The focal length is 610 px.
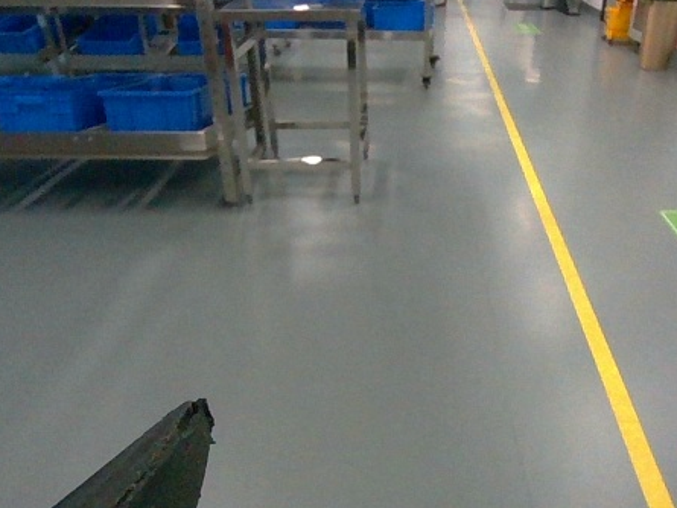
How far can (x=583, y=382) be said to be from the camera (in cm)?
156.6

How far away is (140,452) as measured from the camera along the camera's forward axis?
0.279ft

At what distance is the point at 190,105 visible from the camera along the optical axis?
2403 millimetres

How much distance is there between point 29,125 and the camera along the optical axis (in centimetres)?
252.2

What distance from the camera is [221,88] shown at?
2448 millimetres

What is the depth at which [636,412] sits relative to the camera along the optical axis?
4.782 feet

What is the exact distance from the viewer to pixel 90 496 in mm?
77

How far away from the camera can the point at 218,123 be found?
2.508 metres

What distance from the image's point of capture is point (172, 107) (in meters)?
2.399
